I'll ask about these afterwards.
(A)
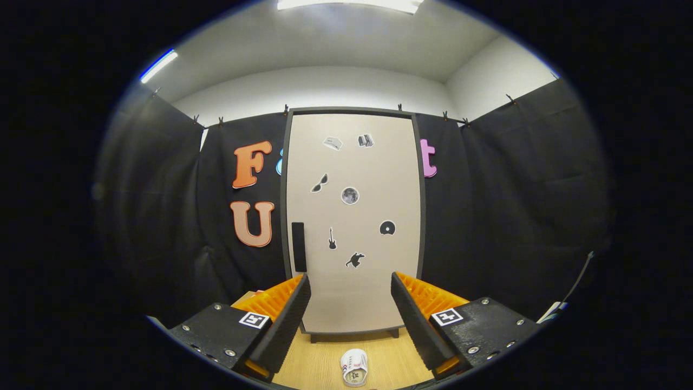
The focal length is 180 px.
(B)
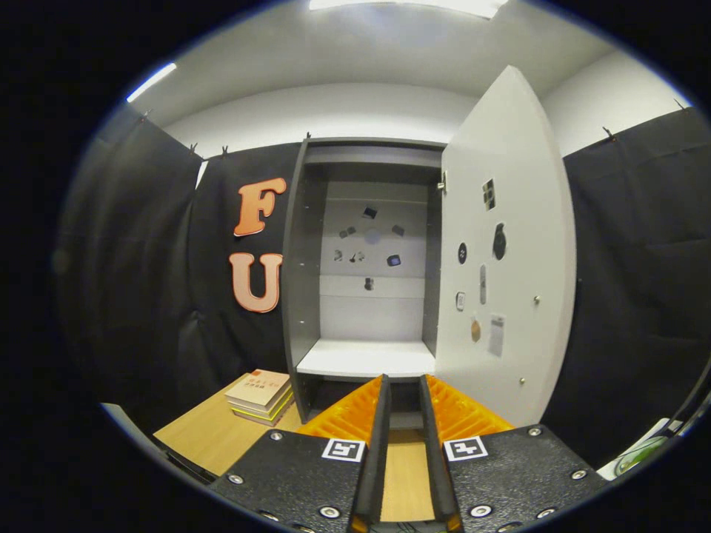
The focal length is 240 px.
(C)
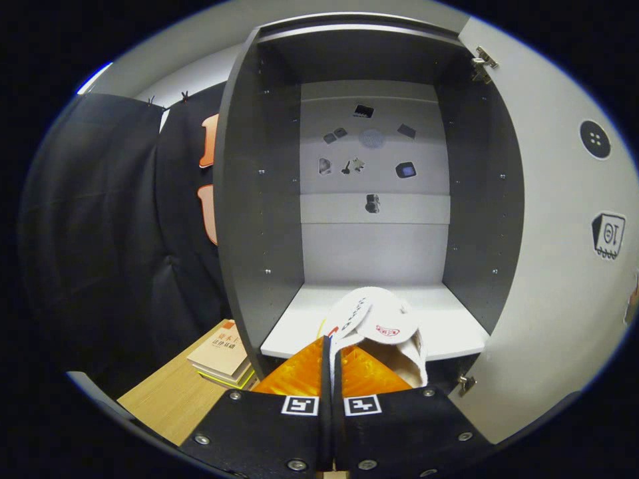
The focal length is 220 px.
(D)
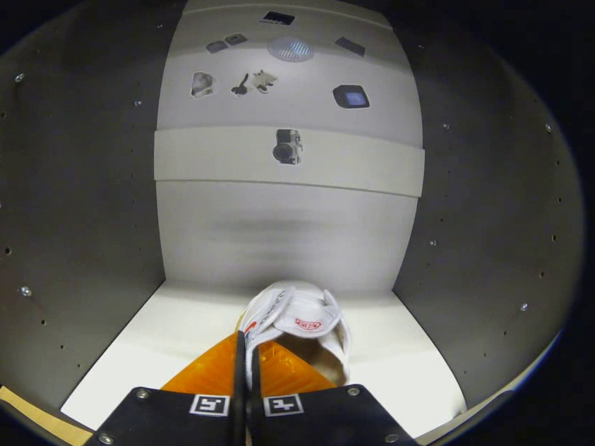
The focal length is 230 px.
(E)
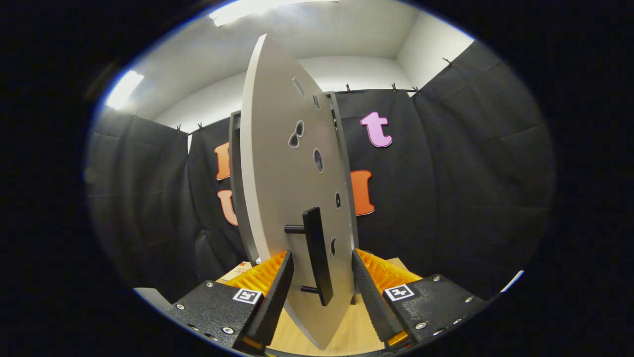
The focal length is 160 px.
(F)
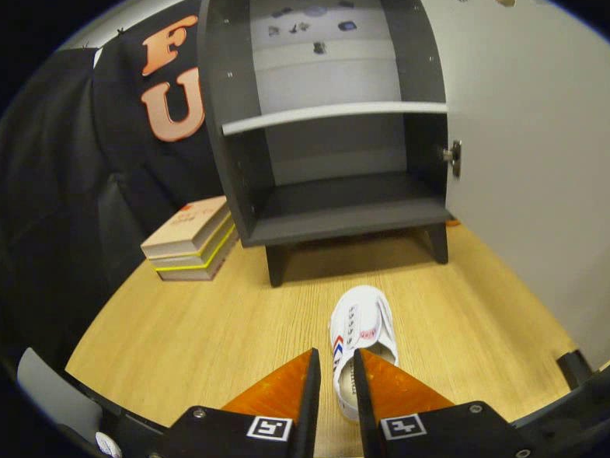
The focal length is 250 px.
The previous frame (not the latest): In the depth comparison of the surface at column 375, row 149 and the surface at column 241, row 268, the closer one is the surface at column 241, row 268.
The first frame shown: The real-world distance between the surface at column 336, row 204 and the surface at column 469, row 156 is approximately 1207 millimetres.
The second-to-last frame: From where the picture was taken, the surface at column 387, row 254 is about 959 millimetres away.
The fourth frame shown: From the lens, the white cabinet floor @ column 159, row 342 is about 151 millimetres away.
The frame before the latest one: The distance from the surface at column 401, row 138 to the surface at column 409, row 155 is 147 millimetres.
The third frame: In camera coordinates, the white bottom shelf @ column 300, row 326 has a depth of 292 millimetres.
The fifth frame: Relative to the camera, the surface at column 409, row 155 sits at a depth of 941 millimetres.
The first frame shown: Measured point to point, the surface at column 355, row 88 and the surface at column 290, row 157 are 1378 millimetres apart.
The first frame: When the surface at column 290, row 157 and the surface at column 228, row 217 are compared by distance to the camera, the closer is the surface at column 290, row 157.
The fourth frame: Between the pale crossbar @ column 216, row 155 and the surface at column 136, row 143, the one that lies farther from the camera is the pale crossbar @ column 216, row 155.
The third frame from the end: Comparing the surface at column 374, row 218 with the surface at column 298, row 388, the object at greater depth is the surface at column 374, row 218.
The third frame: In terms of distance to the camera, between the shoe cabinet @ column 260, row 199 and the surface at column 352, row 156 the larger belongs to the surface at column 352, row 156.
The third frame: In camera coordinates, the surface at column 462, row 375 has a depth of 213 millimetres.
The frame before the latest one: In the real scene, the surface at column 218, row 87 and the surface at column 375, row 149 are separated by 1792 millimetres, point to point.
